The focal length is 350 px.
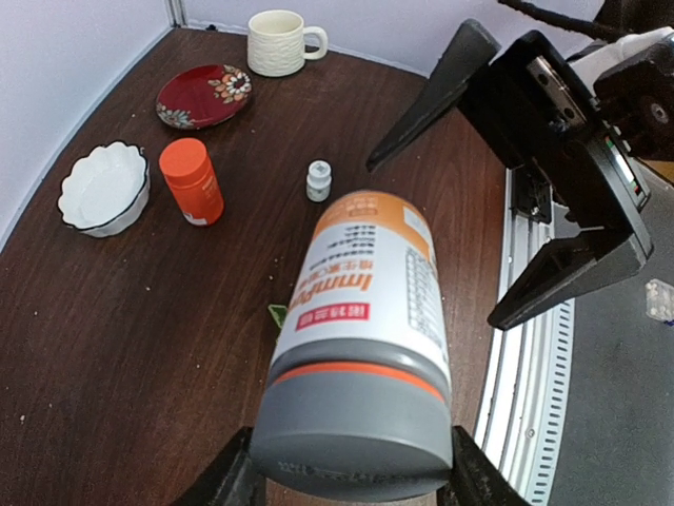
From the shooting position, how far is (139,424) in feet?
1.04

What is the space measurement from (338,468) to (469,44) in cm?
16.0

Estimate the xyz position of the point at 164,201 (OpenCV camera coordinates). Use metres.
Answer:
(-0.240, -0.082, 0.423)

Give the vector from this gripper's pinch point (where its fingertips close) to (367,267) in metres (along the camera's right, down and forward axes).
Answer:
(0.005, -0.052, 0.009)

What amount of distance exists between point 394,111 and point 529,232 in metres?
0.28

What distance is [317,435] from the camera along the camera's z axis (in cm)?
6.4

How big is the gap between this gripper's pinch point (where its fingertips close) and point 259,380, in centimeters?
28.7

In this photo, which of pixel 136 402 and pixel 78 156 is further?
pixel 78 156

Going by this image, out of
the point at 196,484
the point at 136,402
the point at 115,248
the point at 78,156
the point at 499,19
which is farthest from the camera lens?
the point at 499,19

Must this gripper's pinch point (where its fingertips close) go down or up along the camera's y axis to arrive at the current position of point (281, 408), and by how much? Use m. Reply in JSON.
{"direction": "up", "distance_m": 0.022}

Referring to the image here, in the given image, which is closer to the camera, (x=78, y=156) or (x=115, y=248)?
(x=115, y=248)

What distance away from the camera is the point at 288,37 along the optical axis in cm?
46.9

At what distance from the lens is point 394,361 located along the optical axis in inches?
3.09

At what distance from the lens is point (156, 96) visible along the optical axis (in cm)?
49.7

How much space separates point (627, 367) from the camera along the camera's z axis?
404 mm

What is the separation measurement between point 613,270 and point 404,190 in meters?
0.36

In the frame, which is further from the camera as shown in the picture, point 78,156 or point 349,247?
point 78,156

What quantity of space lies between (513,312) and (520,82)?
4.41 inches

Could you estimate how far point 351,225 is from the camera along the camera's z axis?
12.3 centimetres

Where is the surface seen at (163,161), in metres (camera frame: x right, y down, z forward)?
(-0.189, -0.105, 0.323)

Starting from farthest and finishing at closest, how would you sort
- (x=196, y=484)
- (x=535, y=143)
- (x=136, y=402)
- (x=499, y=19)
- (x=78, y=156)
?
(x=499, y=19)
(x=78, y=156)
(x=136, y=402)
(x=535, y=143)
(x=196, y=484)

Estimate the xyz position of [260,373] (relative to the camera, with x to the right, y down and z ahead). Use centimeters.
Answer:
(-9.2, 11.7, 35.8)

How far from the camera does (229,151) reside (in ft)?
1.52

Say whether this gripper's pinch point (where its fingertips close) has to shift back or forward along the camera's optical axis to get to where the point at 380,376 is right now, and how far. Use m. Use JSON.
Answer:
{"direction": "back", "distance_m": 0.019}

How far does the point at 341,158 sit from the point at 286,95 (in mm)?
157

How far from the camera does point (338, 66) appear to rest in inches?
22.21

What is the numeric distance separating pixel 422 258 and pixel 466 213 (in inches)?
15.12
